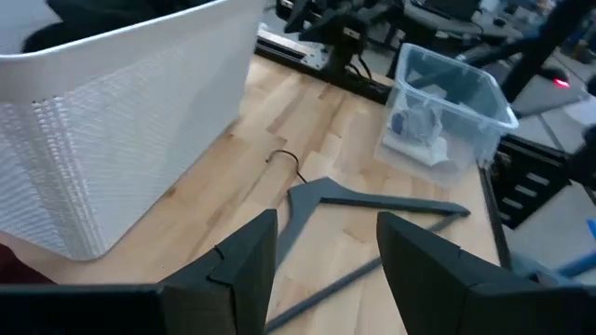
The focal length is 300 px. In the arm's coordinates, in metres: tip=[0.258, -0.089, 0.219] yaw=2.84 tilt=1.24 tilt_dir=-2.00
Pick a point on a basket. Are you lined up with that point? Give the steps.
Basket: at (121, 99)
Going straight down, the gripper lands: below the image
Gap right in the image ≈ -0.129 m
Gap up in the image ≈ 0.134 m
Image right, in the arm's axes = (cos(yaw), sin(yaw)) = (cos(2.84), sin(2.84)) = (-0.955, 0.297)
Image up, in the arm's axes = (-sin(yaw), cos(yaw)) = (-0.297, -0.955)
Move = gap right · image right + gap up · image up = -0.129 · (-0.955, 0.297) + 0.134 · (-0.297, -0.955) = (0.083, -0.166) m
Goal = tip + move = (0.258, -0.089) + (0.083, -0.166) = (0.341, -0.255) m
Length of the move = √(0.083² + (-0.166)²) = 0.186 m
Lined up (within 0.02 m)? 0.186 ≥ 0.02, so no
